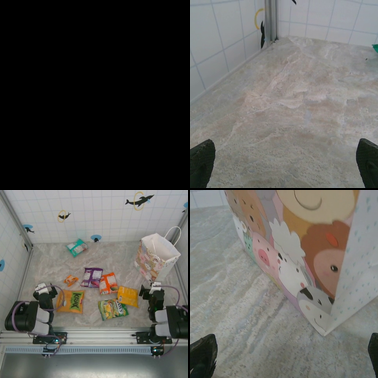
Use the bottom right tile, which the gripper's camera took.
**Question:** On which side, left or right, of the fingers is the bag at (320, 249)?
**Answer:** right

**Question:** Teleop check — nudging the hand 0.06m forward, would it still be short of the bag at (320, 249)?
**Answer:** nope

